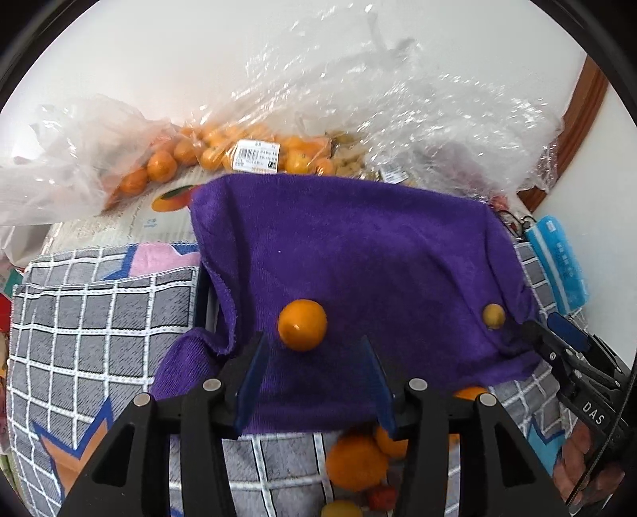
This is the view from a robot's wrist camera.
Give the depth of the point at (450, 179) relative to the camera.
Somewhere near 26.4 centimetres.
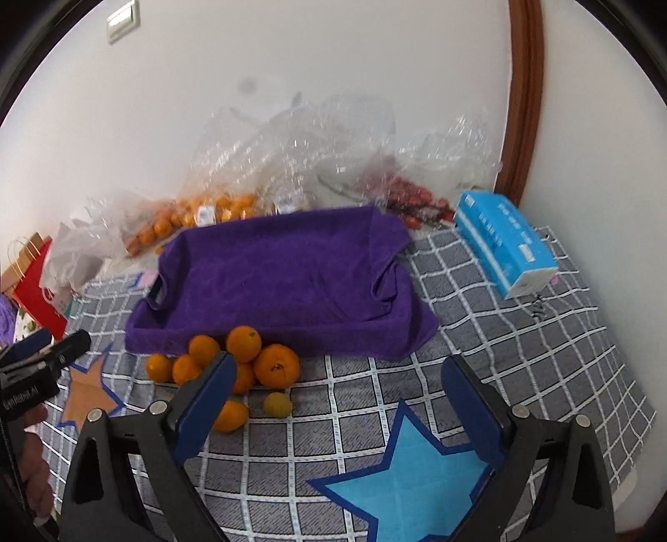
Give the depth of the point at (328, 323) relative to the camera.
Somewhere near 27.4 centimetres.
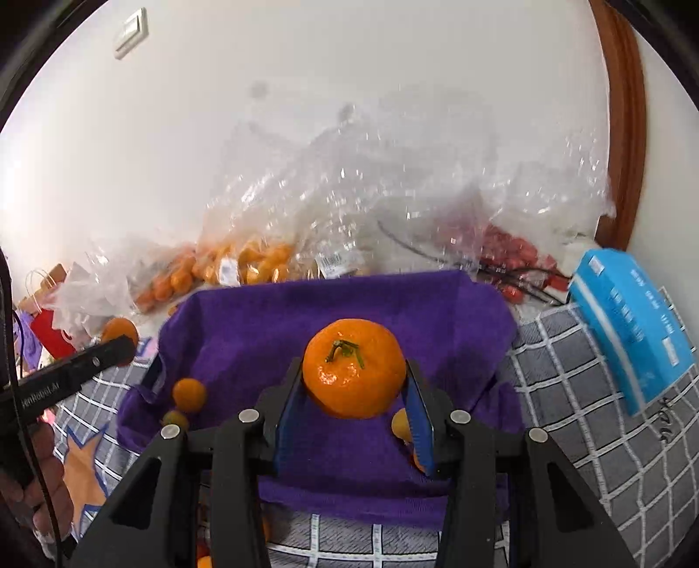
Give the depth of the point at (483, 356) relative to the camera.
Somewhere near 18.1 centimetres.
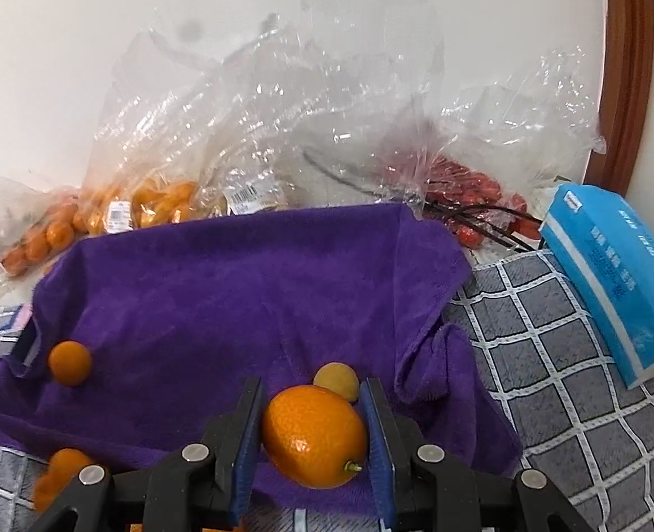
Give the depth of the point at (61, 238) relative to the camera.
Somewhere near 35.2 centimetres.
